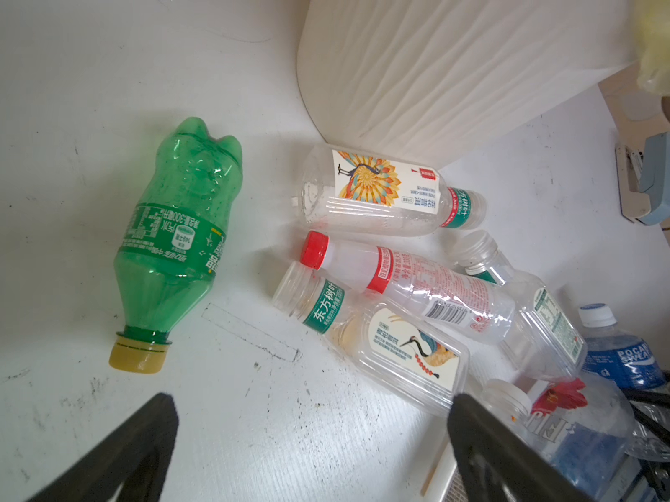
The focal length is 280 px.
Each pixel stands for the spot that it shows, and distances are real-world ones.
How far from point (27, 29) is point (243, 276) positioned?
0.812 ft

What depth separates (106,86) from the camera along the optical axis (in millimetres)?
218

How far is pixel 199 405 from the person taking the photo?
202 millimetres

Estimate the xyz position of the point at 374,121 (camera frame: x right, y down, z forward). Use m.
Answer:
(0.032, -0.104, 0.245)

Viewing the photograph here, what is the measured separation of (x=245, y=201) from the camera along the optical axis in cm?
24.8

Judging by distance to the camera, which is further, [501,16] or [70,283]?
[70,283]

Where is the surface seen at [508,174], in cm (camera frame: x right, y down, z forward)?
(24.7, -10.3, 42.4)

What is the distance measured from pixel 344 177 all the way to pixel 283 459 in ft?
0.70

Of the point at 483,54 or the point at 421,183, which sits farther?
the point at 421,183

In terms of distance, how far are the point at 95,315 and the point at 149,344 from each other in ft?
0.20

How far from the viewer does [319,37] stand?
0.788ft

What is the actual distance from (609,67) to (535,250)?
0.931 feet

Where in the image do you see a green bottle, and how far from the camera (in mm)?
(177, 234), 165 mm

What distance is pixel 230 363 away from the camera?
0.22 metres

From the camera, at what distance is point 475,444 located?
82 mm

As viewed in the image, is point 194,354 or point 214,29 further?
point 214,29

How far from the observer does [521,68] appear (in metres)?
0.17

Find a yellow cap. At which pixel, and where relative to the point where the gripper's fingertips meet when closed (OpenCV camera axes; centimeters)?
[139, 352], offset (-10.9, 0.5, 6.5)

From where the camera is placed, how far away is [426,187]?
25.8 centimetres
